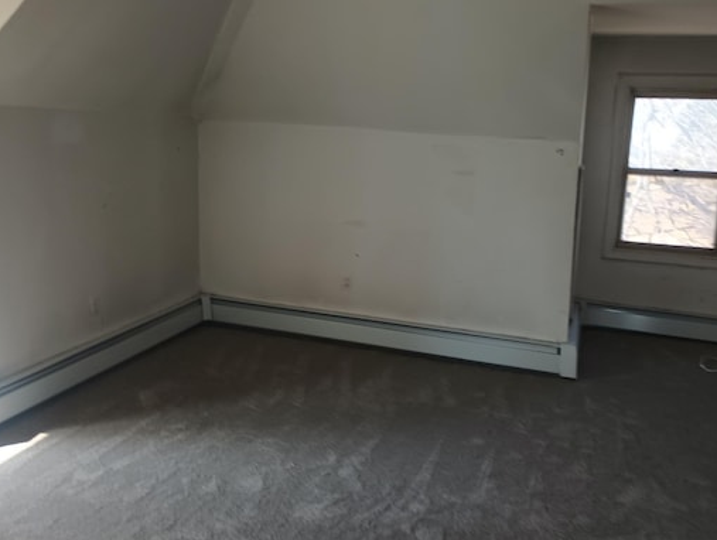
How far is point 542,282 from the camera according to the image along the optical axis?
405 cm

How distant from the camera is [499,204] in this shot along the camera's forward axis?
4.06m

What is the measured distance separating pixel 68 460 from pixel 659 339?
3.67 m

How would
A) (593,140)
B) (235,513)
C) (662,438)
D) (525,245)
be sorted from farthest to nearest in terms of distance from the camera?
1. (593,140)
2. (525,245)
3. (662,438)
4. (235,513)

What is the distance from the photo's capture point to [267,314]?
15.3 feet

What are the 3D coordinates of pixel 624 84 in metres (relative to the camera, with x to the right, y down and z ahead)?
(1.73, -1.21, 4.67)

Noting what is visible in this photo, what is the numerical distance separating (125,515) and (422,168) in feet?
8.32

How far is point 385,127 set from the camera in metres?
4.20

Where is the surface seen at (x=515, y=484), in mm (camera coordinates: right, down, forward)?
(623, 853, 2856)

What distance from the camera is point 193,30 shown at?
3.73m

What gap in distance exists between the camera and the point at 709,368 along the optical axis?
420 cm

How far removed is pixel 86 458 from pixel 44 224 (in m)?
1.19

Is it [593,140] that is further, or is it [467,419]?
[593,140]

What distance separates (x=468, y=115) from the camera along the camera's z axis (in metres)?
3.96

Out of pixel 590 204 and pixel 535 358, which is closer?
pixel 535 358

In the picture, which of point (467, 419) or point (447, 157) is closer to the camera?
point (467, 419)

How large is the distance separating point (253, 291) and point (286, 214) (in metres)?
0.59

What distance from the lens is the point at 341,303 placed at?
14.9ft

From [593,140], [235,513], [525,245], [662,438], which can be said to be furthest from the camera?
[593,140]

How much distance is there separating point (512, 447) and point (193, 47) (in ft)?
8.79

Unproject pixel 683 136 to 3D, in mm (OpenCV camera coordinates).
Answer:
(2109, -869, 4680)

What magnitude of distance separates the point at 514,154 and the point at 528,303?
2.78 feet

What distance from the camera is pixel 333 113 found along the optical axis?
13.9ft
